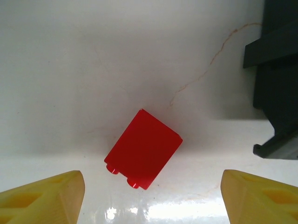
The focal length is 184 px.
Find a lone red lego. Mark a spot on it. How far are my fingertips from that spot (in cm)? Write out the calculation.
Where the fingertips would meet: at (152, 179), depth ≈ 9.4 cm
Lone red lego: at (143, 149), depth ≈ 10.8 cm
Ahead = object depth − fingertip depth = 10.8 − 9.4 = 1.4 cm
Right of the fingertips ≈ -0.5 cm
Down from the fingertips ≈ -1.3 cm
Straight-line distance = √(ahead² + right² + down²) = √(1.4² + (-0.5)² + (-1.3)²) = 2.0 cm
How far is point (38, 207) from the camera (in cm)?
6.1
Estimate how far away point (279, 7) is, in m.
0.098
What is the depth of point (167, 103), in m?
0.121
